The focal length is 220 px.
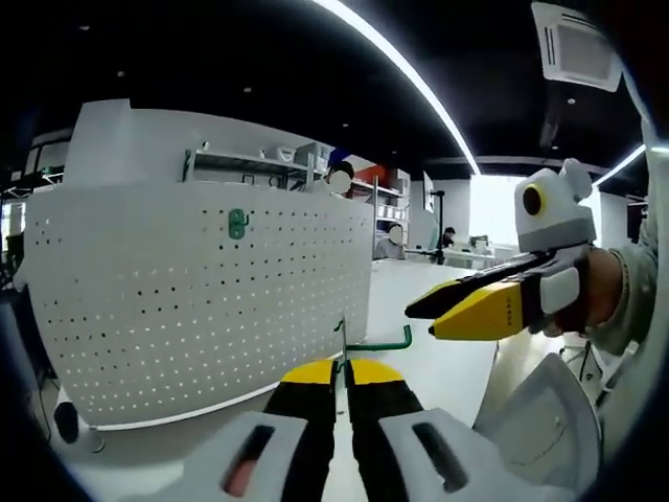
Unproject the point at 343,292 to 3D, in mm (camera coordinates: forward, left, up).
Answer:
(491, -12, -81)

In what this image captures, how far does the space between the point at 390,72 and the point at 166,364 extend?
9.558 feet

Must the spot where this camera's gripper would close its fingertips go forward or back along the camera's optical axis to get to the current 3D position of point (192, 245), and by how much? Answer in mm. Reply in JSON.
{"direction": "forward", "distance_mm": 127}

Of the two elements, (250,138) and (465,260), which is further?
(465,260)

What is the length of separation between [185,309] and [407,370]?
1.499 feet

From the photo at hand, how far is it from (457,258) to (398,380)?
382.7 cm

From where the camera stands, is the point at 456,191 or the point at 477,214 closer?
the point at 477,214

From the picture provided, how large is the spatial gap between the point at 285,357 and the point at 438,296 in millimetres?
337

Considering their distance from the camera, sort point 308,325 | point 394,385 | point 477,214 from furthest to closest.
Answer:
point 477,214, point 308,325, point 394,385

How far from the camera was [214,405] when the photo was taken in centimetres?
27.7

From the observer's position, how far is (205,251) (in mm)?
266

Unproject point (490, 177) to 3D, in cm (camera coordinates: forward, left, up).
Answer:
(442.8, -392.1, 201.7)

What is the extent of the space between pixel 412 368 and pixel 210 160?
2.53m

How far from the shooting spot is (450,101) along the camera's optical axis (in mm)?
2239

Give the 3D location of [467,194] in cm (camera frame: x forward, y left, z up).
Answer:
(483.2, -333.5, 159.1)

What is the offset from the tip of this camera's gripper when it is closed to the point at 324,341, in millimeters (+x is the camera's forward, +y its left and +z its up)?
(342, 27, -139)

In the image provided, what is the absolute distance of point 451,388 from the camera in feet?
1.17

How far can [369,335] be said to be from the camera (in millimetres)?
622

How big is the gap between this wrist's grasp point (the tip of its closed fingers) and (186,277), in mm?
238

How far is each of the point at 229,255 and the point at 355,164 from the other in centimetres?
450.4

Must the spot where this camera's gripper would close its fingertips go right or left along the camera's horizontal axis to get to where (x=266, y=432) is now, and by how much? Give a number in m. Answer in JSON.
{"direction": "left", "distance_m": 0.019}

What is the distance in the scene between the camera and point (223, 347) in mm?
294

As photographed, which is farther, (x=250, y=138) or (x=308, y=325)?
(x=250, y=138)

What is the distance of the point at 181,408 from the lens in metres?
0.23

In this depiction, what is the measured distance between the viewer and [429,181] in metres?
2.03

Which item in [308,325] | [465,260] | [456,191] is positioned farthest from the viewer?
[456,191]

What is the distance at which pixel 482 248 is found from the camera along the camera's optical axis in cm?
325.9
